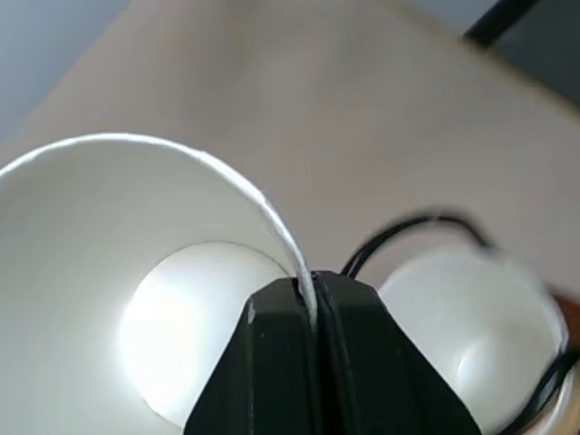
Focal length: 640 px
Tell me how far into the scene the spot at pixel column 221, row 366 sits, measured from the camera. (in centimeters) 7.3 cm.
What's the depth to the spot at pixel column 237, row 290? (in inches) 5.8 in.
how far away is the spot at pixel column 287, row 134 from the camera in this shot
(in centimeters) 43.5 cm.
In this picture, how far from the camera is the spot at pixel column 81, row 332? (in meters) 0.142 m.
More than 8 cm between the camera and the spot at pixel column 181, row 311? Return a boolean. True
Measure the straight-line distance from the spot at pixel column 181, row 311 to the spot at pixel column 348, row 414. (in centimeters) 9.2 cm.
